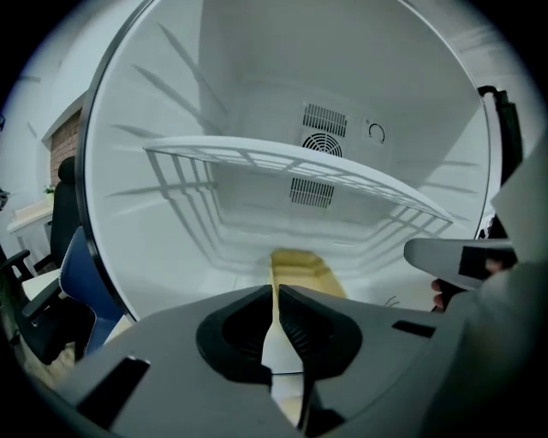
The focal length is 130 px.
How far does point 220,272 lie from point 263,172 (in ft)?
0.716

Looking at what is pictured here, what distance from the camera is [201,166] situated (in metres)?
0.147

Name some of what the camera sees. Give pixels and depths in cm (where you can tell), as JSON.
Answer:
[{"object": "white wire shelf", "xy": [300, 162]}, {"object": "container", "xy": [304, 269], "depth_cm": 28.3}]

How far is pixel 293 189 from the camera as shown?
248mm

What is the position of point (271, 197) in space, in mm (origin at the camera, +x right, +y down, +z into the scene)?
(-7, -45, 250)

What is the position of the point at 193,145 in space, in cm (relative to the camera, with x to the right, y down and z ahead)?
(-5.0, -4.5, 6.4)

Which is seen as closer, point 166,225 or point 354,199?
point 166,225

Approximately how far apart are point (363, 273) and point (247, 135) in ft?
1.333

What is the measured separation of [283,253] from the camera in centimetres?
28.7

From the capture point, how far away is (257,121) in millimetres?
202

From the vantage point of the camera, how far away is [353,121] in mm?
204

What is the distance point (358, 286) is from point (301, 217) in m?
0.222

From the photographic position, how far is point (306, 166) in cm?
10.1

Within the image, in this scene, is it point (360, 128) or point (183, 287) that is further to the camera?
point (360, 128)

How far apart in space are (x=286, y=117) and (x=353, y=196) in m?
0.211

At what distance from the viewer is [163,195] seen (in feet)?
0.304

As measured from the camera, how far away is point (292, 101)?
0.628 ft

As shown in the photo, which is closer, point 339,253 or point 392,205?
point 392,205
